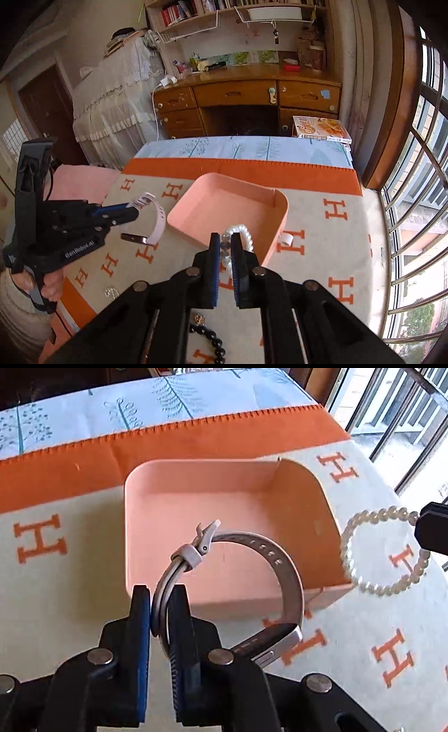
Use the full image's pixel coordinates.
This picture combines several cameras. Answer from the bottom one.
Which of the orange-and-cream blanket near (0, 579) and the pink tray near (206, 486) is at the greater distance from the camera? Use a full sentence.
Checking the orange-and-cream blanket near (0, 579) against the pink tray near (206, 486), the farther from the camera turns out to be the pink tray.

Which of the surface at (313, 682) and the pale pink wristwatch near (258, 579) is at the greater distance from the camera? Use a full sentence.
Checking the surface at (313, 682) against the pale pink wristwatch near (258, 579), the farther from the camera turns out to be the pale pink wristwatch near (258, 579).

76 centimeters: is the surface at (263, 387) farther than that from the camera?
no

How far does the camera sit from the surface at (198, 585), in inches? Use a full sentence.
In this image, the depth of the surface at (198, 585) is roughly 10.3 inches.

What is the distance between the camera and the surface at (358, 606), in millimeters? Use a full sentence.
The range from the camera to the surface at (358, 606) is 288 millimeters.

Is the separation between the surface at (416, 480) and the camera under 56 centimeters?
no

